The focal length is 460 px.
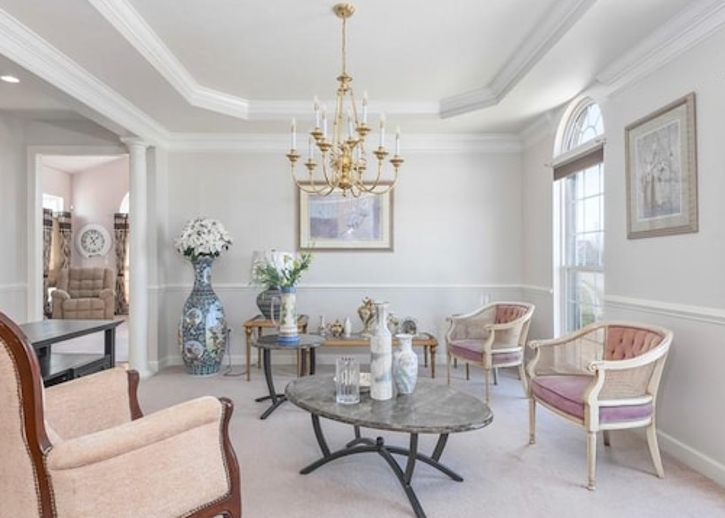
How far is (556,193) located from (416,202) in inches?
57.7

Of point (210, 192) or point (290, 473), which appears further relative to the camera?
point (210, 192)

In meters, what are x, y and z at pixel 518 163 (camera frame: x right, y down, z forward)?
(1.78, -1.09, 5.40)

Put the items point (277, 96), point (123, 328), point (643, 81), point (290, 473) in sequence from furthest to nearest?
point (123, 328) → point (277, 96) → point (643, 81) → point (290, 473)

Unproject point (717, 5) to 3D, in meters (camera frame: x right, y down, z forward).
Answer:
(1.88, -1.34, 2.57)

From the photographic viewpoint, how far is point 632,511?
2.21 m

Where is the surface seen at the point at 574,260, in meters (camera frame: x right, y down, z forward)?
(1.97, 0.02, 4.36)

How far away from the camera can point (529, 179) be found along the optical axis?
17.0 feet

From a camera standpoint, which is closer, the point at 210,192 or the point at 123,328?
the point at 210,192

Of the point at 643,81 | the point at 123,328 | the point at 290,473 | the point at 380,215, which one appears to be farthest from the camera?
the point at 123,328

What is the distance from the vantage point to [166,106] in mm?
4241

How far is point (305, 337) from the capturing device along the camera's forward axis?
152 inches

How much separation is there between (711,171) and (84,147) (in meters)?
5.44

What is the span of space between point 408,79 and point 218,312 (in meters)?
2.95

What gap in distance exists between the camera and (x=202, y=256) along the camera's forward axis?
15.3 ft

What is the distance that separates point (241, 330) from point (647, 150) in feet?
13.6

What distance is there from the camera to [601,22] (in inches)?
114

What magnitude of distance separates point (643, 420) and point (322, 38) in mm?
3179

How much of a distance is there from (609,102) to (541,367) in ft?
7.47

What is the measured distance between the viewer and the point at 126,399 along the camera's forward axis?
200cm

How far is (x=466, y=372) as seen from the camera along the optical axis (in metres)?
4.82

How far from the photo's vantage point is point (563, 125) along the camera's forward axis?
4.48 m

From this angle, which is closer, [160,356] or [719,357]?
[719,357]
